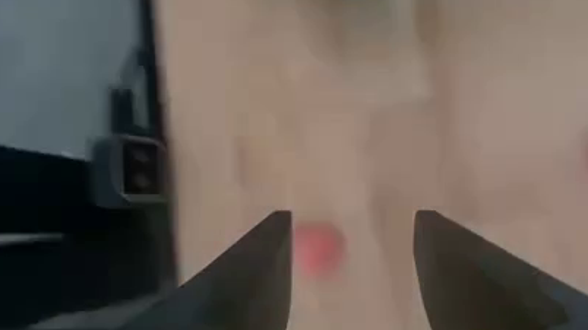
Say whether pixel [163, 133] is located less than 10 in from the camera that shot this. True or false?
false
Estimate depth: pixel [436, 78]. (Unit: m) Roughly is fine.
0.28 m
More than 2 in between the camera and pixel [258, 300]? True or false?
true
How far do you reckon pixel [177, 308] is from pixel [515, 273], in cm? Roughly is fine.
5 cm
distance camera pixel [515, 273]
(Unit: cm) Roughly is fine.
7 cm
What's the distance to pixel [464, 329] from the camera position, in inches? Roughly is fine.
3 in
